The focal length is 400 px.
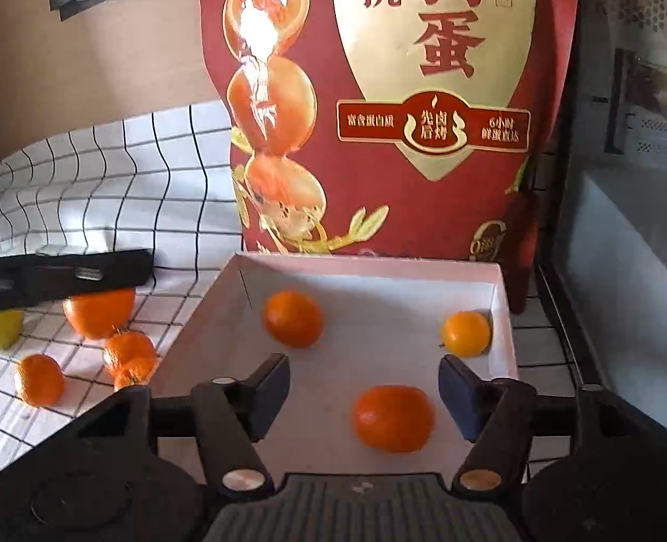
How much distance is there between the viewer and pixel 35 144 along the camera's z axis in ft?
1.328

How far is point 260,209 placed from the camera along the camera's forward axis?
32.4 centimetres

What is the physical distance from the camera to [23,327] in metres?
0.360

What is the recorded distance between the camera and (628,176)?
0.731 feet

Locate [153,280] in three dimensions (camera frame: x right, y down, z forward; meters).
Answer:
(-0.190, 0.010, 0.395)

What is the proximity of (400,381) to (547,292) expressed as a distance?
5.52 inches

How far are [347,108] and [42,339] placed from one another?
0.378 metres

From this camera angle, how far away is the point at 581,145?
0.793 ft

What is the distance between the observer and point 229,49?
248 mm

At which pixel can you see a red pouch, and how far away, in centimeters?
(385, 81), 21.3 centimeters

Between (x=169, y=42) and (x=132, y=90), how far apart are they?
71 millimetres

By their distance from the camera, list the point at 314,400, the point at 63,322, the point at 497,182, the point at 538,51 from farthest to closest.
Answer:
the point at 63,322 → the point at 314,400 → the point at 497,182 → the point at 538,51

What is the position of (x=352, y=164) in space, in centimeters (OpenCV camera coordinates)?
(1.2, -6.7, 24.9)

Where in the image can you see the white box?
[502,330]

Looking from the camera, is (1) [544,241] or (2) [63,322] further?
(2) [63,322]

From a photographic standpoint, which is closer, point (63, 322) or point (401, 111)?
point (401, 111)

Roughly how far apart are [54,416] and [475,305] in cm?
35.0

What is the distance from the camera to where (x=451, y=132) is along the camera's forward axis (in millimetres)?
217

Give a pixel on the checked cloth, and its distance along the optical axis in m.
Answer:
(89,183), 0.407 m

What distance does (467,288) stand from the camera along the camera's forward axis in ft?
0.865
